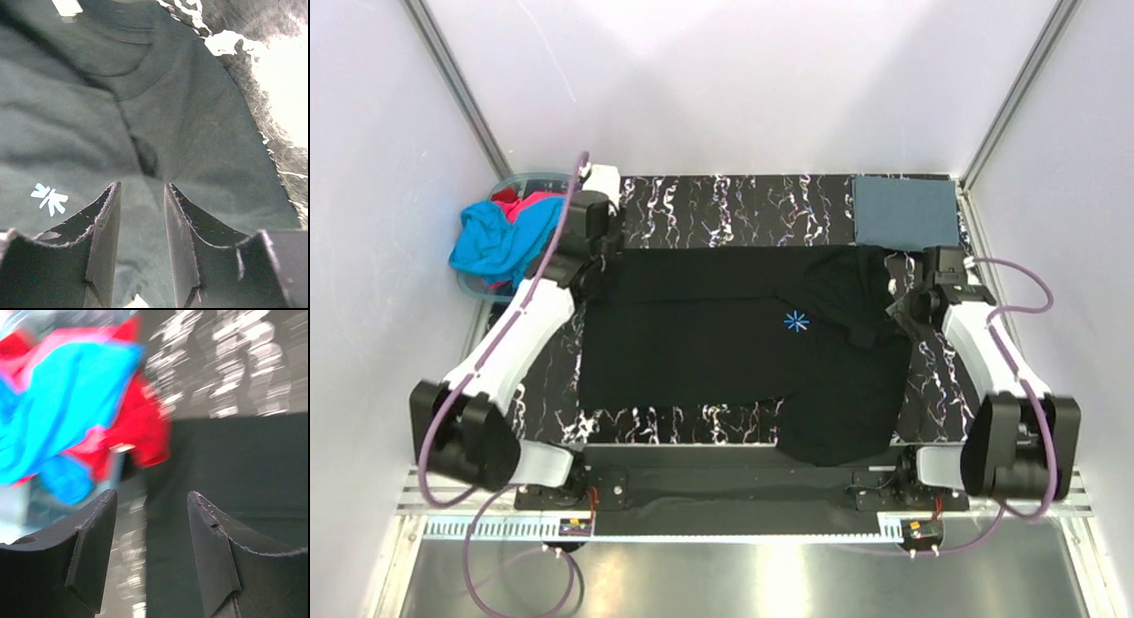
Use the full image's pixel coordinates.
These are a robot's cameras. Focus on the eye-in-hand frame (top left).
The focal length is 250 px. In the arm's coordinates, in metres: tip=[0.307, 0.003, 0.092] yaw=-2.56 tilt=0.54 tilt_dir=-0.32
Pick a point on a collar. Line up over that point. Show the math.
Collar: pixel (124, 61)
Spot straight below the gripper: (176, 139)
Offset right in the image ≈ -0.046 m
Offset up in the image ≈ 0.063 m
Image right, in the arm's axes = (cos(yaw), sin(yaw)) = (cos(-2.56), sin(-2.56)) = (-0.836, -0.549)
Image up, in the arm's axes = (-sin(yaw), cos(yaw)) = (0.549, -0.836)
Move = offset right × image right + offset up × image up = -0.046 × (-0.836, -0.549) + 0.063 × (0.549, -0.836) = (0.073, -0.027) m
Target = tip + move = (0.307, 0.003) + (0.073, -0.027) = (0.380, -0.024) m
Length of the move = √(0.073² + (-0.027)²) = 0.078 m
Lined up to begin with (within 0.02 m)? 0.078 ≥ 0.02, so no
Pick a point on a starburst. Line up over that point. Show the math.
Starburst: pixel (49, 197)
Spot straight below the gripper: (176, 139)
Offset right in the image ≈ -0.157 m
Offset up in the image ≈ -0.099 m
Image right, in the arm's axes = (cos(yaw), sin(yaw)) = (cos(-2.56), sin(-2.56)) = (-0.836, -0.549)
Image up, in the arm's axes = (-sin(yaw), cos(yaw)) = (0.549, -0.836)
Move = offset right × image right + offset up × image up = -0.157 × (-0.836, -0.549) + (-0.099) × (0.549, -0.836) = (0.077, 0.169) m
Target = tip + move = (0.307, 0.003) + (0.077, 0.169) = (0.384, 0.172) m
Length of the move = √(0.077² + 0.169²) = 0.186 m
Lined up to begin with (within 0.02 m)? 0.186 ≥ 0.02, so no
